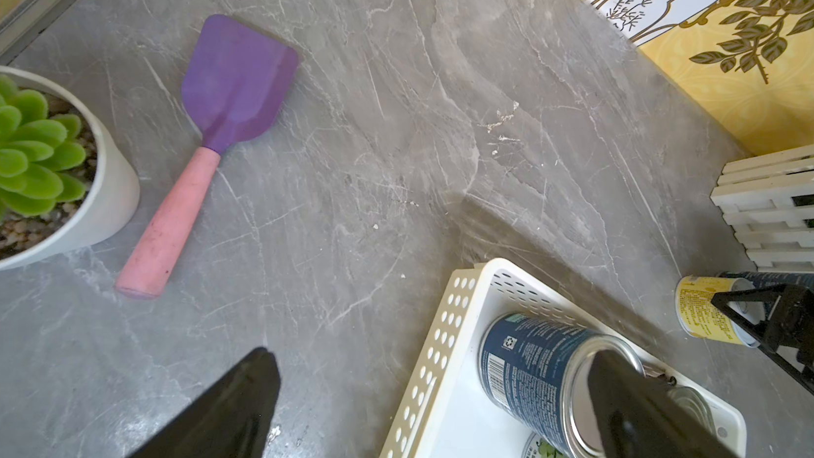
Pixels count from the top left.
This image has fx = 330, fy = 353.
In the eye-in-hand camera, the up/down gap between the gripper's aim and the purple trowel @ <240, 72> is 40 mm up.
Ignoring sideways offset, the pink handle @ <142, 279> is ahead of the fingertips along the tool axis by 97 mm.
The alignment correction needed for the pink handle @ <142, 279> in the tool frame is 180 mm left and 57 mm down.
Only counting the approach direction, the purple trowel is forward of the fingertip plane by 220 mm.
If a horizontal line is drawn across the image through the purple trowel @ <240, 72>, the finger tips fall below it.
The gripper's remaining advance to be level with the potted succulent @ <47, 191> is 66 mm.
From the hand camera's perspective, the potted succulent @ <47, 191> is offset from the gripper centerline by 19 mm up.
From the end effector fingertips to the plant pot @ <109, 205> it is 205 mm.
